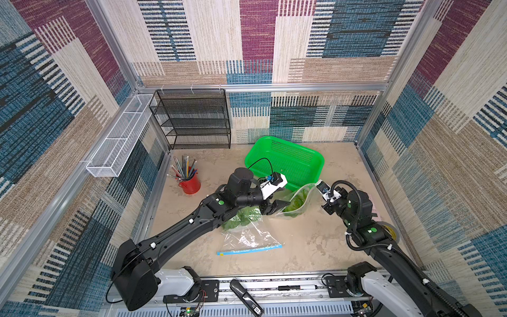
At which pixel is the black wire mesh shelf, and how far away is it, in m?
(188, 119), 1.114 m
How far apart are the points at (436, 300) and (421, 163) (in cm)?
55.0
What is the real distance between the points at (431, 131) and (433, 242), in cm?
42.1
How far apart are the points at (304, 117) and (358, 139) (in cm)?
38.7
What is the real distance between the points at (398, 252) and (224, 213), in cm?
46.3
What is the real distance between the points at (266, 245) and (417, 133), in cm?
76.2
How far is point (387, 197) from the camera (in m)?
1.019
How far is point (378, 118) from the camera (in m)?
1.080
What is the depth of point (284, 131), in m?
1.199
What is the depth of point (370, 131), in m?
1.152
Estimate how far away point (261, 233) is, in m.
0.812
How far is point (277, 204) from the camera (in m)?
0.618
